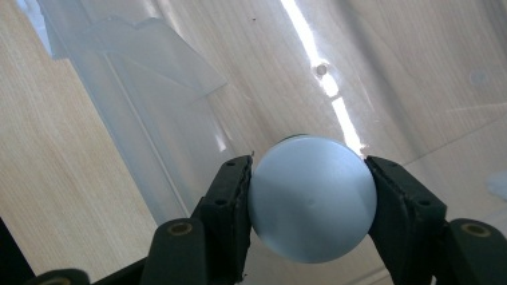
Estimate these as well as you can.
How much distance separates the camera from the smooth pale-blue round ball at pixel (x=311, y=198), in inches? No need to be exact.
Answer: The smooth pale-blue round ball at pixel (x=311, y=198) sits about 3 inches away.
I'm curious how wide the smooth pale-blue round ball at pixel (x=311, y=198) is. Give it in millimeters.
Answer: Around 38 millimeters across.
